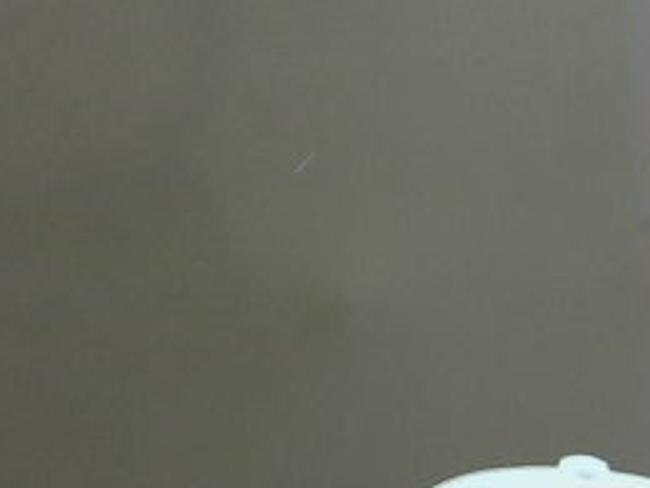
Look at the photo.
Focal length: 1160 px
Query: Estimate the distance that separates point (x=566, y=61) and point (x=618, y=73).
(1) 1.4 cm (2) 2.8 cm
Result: 1
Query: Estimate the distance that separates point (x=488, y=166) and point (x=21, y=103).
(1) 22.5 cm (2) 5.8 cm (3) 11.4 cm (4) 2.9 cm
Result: 3
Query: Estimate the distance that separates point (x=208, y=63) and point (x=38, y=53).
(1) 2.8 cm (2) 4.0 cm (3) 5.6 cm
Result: 2
